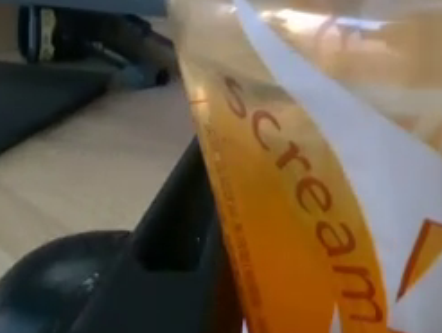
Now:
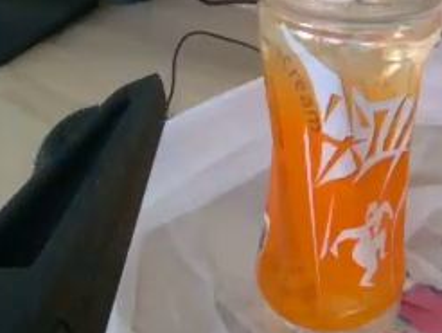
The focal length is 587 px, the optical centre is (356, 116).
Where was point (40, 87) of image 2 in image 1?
[15, 199]
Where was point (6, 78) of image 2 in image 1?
out of view
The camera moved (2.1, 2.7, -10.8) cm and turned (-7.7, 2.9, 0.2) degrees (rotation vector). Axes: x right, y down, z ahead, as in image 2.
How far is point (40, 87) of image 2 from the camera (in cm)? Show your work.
Match in image 1: (15, 199)
Lens distortion: small
Without the rotation = (15, 199) rotated by (7.7, -2.9, -0.2) degrees = (-22, 122)
Shift in x = -22 − 40 = -62 px
Pixels from centre = -22 − 356 = -378 px
Depth = (focal length × move right − pixels from centre × move ahead) ÷ shift = (587 × 2.1 − (-378) × (-10.8)) ÷ (-62) = (1232.7 − 4082.4) ÷ (-62) = -2849.7 ÷ (-62) = 46.0 cm
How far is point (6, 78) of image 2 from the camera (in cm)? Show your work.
Match in image 1: out of view, so can't triangulate
Depth by eye ≈ 47.3 cm
